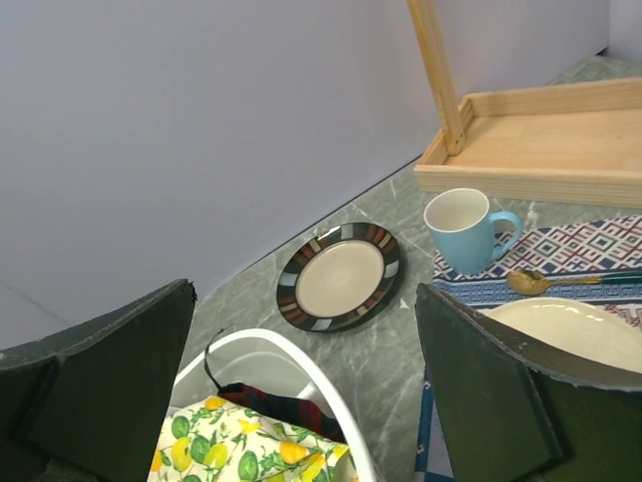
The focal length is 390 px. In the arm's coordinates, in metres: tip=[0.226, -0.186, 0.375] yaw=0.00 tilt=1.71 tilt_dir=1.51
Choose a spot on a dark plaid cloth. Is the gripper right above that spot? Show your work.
Dark plaid cloth: at (297, 412)
Going straight down, the gripper lands: below the image
Offset right in the image ≈ -0.135 m
Offset up in the image ≈ 0.088 m
Image right, in the arm's axes = (cos(yaw), sin(yaw)) = (cos(0.00), sin(0.00)) = (1.000, 0.000)
Image up, in the arm's axes = (-sin(yaw), cos(yaw)) = (0.000, 1.000)
Move = offset right * image right + offset up * image up = -0.135 * (1.000, 0.000) + 0.088 * (0.000, 1.000) = (-0.135, 0.088) m
Goal = tip + move = (0.226, -0.186) + (-0.135, 0.088) = (0.091, -0.098) m
Length of the move = sqrt((-0.135)^2 + 0.088^2) = 0.161 m
Lined up (within 0.02 m)? 0.161 >= 0.02, so no
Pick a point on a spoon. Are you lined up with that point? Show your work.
Spoon: at (532, 283)
Going straight down, the gripper lands: below the image
Offset right in the image ≈ 0.140 m
Offset up in the image ≈ 0.234 m
Image right, in the arm's axes = (cos(yaw), sin(yaw)) = (cos(0.00), sin(0.00)) = (1.000, 0.000)
Image up, in the arm's axes = (-sin(yaw), cos(yaw)) = (0.000, 1.000)
Move = offset right * image right + offset up * image up = 0.140 * (1.000, 0.000) + 0.234 * (0.000, 1.000) = (0.140, 0.234) m
Goal = tip + move = (0.226, -0.186) + (0.140, 0.234) = (0.366, 0.048) m
Length of the move = sqrt(0.140^2 + 0.234^2) = 0.273 m
Lined up (within 0.02 m)? 0.273 >= 0.02, so no
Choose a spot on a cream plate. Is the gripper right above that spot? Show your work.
Cream plate: at (576, 326)
Going straight down, the gripper lands: below the image
Offset right in the image ≈ 0.163 m
Offset up in the image ≈ 0.169 m
Image right, in the arm's axes = (cos(yaw), sin(yaw)) = (cos(0.00), sin(0.00)) = (1.000, 0.000)
Image up, in the arm's axes = (-sin(yaw), cos(yaw)) = (0.000, 1.000)
Move = offset right * image right + offset up * image up = 0.163 * (1.000, 0.000) + 0.169 * (0.000, 1.000) = (0.163, 0.169) m
Goal = tip + move = (0.226, -0.186) + (0.163, 0.169) = (0.389, -0.017) m
Length of the move = sqrt(0.163^2 + 0.169^2) = 0.235 m
Lined up (within 0.02 m)? 0.235 >= 0.02, so no
